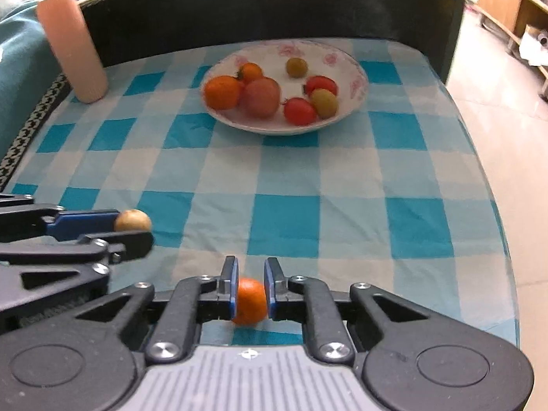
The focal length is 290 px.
Input: Suppose the green-yellow fruit at pixel 324,101 slid a tiny bit right within the picture. Would its on-screen distance from the small orange at pixel 222,92 grow?
Output: yes
Input: Dragging a cursor across the photo from the left edge to the right edge, which would it pass first, the tomato at pixel 317,81 or the small orange at pixel 222,92?
Output: the small orange
